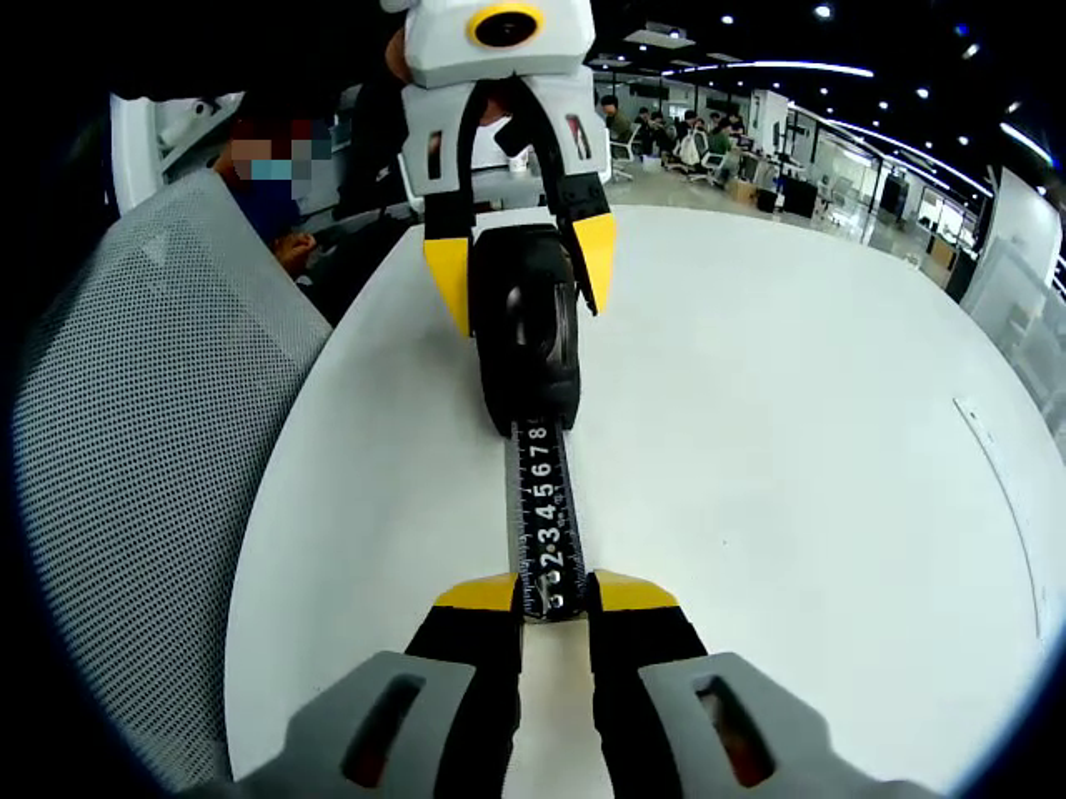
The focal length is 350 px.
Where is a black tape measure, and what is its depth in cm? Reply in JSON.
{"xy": [550, 541], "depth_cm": 12.0}
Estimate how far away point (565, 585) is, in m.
0.107
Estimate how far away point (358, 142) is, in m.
0.784
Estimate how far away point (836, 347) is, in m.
0.219
